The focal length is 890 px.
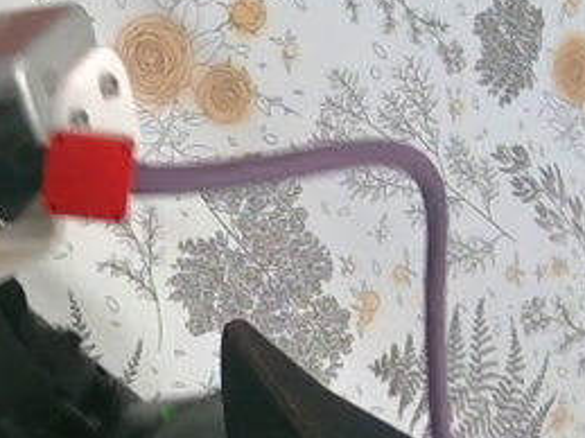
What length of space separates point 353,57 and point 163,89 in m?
0.11

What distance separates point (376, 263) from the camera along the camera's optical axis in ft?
1.58

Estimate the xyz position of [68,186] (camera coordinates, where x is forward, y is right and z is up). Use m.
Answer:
(0.183, -0.047, 0.007)

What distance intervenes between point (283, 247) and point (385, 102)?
0.10 metres

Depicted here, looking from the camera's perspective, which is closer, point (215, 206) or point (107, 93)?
point (107, 93)

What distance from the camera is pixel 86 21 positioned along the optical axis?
20.5 cm

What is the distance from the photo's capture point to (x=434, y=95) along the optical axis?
0.50 metres

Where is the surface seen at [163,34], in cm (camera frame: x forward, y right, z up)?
(39.1, -5.7, 8.2)

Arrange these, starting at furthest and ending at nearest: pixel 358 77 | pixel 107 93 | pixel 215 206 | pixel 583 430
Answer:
pixel 583 430 → pixel 358 77 → pixel 215 206 → pixel 107 93

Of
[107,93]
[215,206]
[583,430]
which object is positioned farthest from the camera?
[583,430]

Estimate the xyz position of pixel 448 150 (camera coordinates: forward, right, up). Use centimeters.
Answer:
(50.8, 8.2, 3.7)

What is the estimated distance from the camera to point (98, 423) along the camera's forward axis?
237 millimetres

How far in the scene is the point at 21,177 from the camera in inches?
7.39

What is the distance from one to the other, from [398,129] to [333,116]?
0.149 feet

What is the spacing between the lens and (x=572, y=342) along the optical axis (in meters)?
0.59

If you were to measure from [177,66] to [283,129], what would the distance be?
6.6cm

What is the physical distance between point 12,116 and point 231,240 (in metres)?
0.25

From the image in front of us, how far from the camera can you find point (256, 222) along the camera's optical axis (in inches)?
16.99

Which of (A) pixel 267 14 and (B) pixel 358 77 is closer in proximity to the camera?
(A) pixel 267 14

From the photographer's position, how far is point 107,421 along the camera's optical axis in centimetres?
23.2

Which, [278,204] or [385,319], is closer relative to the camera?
[278,204]

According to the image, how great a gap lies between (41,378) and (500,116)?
35.7cm

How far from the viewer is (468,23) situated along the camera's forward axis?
20.05 inches
